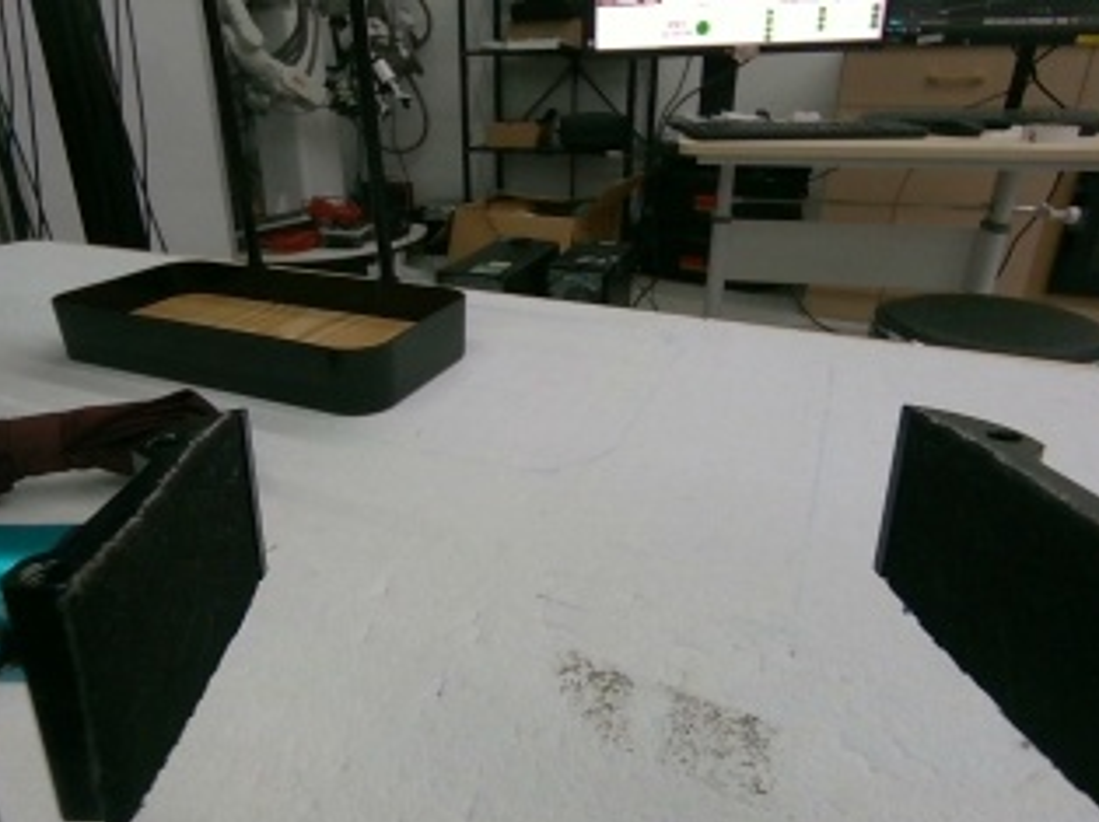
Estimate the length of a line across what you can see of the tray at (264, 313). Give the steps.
True size ~ 19.9 cm
Edge pixels: (56, 309), (455, 359)
Size in the image = sqrt((455 - 56)**2 + (359 - 309)**2) = 402 px
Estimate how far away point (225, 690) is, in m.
0.183
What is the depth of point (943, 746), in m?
0.164
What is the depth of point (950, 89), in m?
2.098
